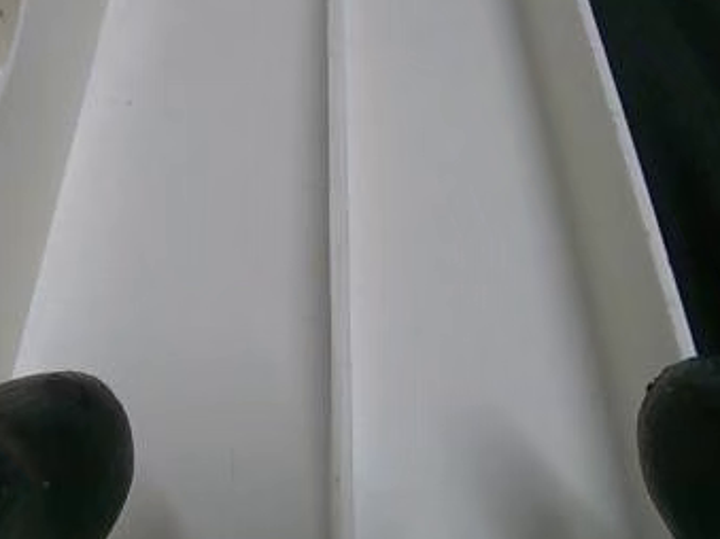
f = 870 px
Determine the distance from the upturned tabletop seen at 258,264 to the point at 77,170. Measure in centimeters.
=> 5.3 centimeters
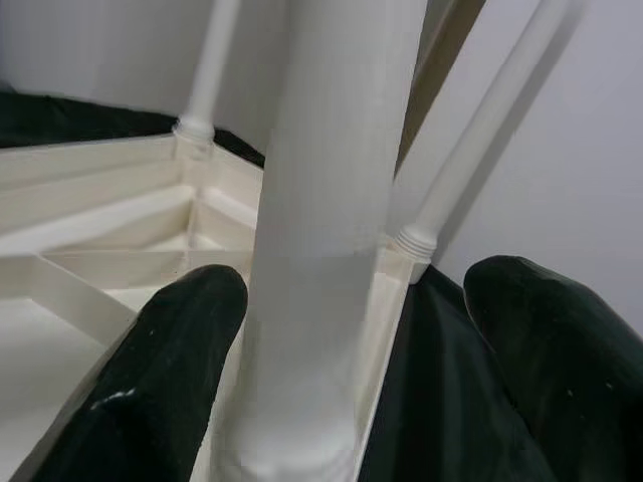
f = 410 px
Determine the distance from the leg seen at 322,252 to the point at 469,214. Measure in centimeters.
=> 46.5 centimeters
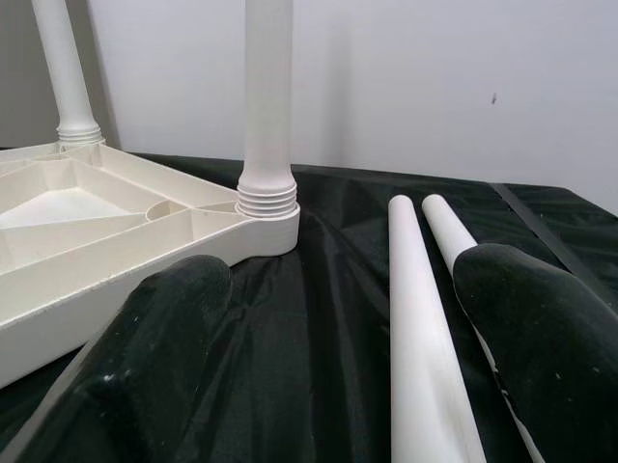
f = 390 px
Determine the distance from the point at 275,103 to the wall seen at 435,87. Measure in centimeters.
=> 37.8 centimeters
